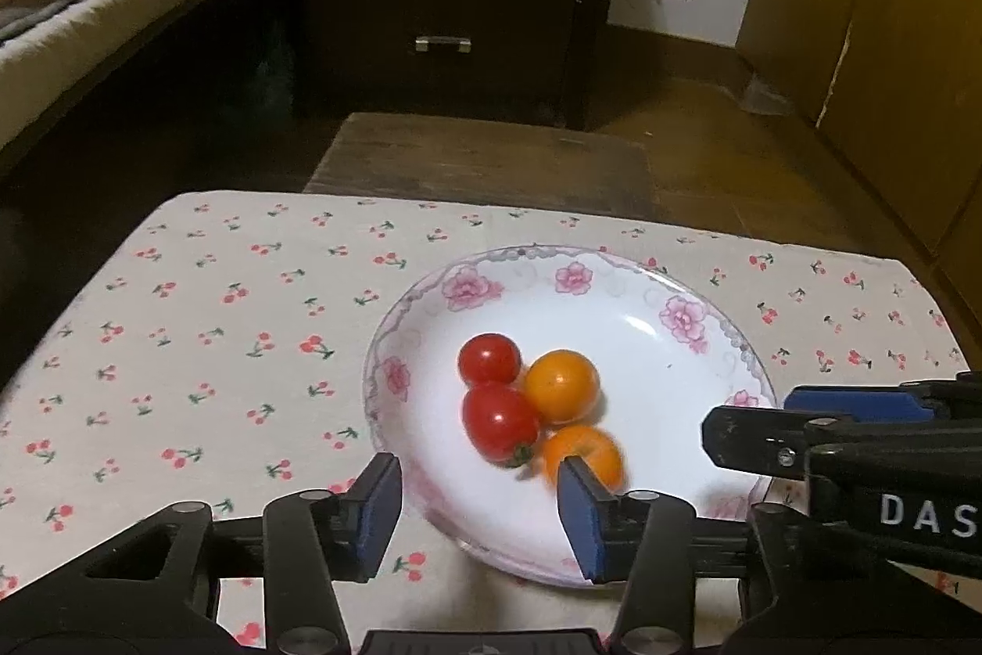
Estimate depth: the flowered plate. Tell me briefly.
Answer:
The flowered plate sits about 295 millimetres away.
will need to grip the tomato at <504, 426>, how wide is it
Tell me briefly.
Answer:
I'd put it at 34 millimetres.
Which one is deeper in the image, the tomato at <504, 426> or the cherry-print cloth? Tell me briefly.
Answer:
The cherry-print cloth is more distant.
